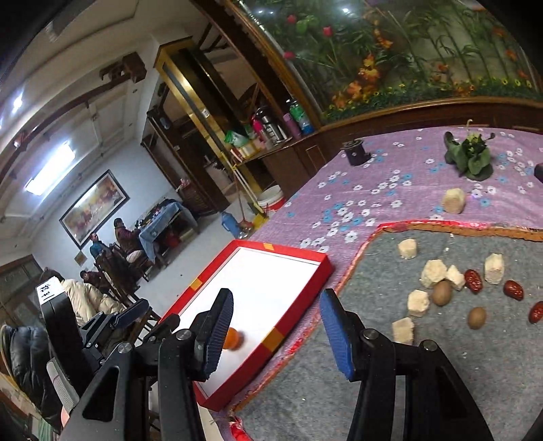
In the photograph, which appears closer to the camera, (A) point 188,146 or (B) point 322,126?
(B) point 322,126

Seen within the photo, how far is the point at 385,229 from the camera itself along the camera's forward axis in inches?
11.30

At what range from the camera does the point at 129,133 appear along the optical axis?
3.570 meters

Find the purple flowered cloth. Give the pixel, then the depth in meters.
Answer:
[373,190], 0.398 meters

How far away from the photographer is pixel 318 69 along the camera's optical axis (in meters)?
1.073

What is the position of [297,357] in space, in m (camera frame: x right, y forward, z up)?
(0.028, 0.212, -0.133)

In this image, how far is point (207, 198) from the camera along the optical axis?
12.521 ft

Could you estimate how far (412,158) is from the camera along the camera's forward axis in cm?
40.4

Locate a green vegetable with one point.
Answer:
(470, 158)

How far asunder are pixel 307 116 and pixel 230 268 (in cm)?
140.5

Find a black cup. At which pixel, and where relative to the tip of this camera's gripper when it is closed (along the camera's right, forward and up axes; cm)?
(355, 153), offset (22.6, 38.3, 28.1)

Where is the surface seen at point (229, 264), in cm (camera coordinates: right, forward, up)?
(-9.7, 45.1, -5.2)

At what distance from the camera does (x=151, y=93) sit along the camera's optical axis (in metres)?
2.301

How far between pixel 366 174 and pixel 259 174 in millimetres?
1968

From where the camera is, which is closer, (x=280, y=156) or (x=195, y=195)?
(x=280, y=156)

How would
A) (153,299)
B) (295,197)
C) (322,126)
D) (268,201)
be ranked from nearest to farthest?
(295,197)
(322,126)
(268,201)
(153,299)

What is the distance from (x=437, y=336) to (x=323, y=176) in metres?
0.532

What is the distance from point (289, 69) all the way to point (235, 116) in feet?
3.333

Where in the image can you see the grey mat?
(458, 356)

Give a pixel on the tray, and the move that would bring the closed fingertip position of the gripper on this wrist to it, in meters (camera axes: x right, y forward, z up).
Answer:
(273, 300), offset (-0.001, 0.175, -0.052)

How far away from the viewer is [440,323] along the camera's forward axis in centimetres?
14.7

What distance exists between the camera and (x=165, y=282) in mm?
2734
